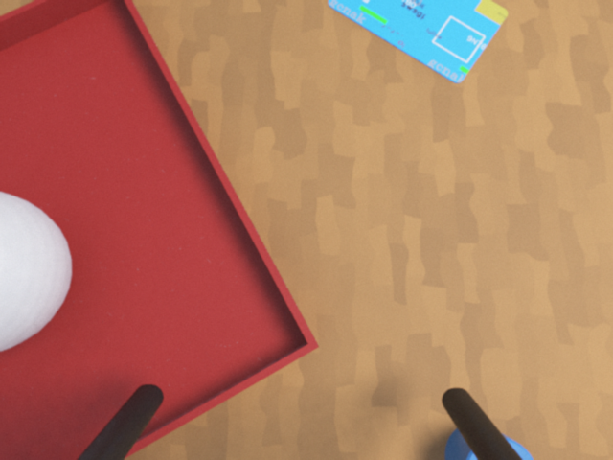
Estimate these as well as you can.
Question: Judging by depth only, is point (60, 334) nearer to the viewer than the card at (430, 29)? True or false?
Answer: true

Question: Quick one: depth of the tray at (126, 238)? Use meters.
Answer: 0.203 m

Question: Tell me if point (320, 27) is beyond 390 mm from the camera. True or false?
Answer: false

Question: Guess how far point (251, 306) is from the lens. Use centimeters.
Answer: 19.7 cm

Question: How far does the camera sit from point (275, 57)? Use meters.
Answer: 0.226 m

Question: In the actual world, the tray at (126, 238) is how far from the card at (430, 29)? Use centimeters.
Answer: 19.5 cm

